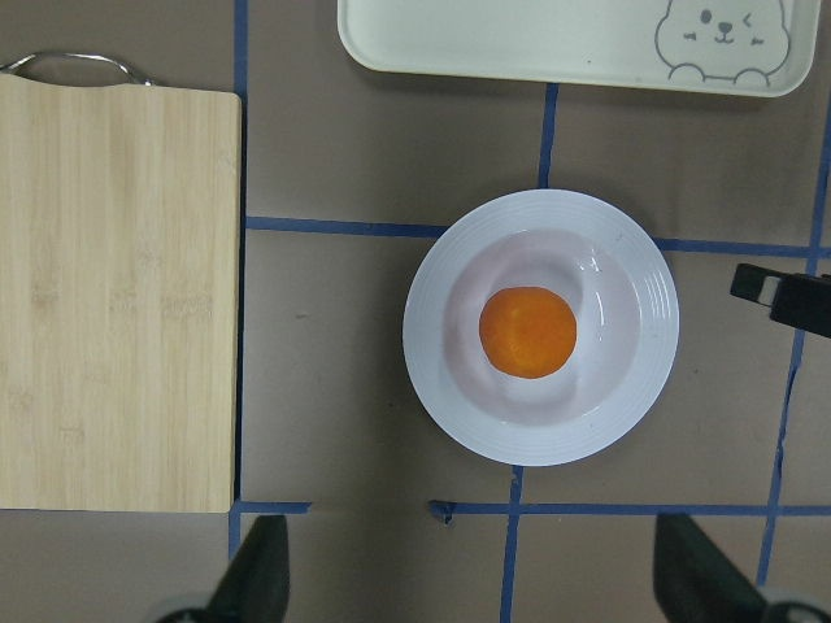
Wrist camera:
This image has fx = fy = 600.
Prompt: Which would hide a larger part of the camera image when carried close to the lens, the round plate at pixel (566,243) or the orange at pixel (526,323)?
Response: The round plate

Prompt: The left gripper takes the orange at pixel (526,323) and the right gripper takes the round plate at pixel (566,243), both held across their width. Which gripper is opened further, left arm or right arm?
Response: Right arm

